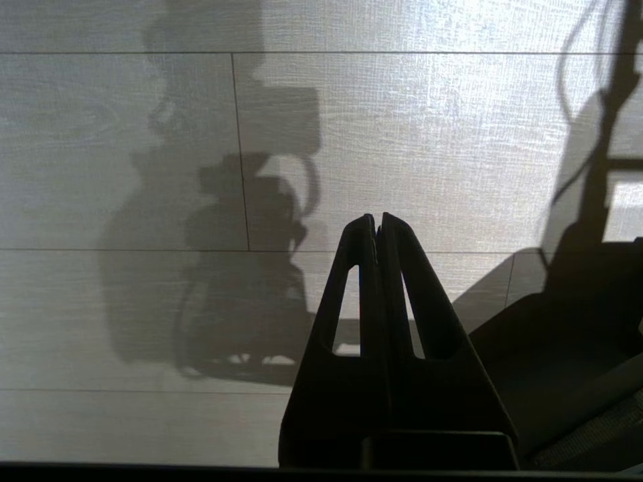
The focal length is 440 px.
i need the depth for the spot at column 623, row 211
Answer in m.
about 0.422 m

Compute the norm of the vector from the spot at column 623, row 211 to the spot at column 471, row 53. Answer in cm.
about 22.0 cm

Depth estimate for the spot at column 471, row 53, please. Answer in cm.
about 37.7 cm

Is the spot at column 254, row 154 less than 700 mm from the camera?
yes

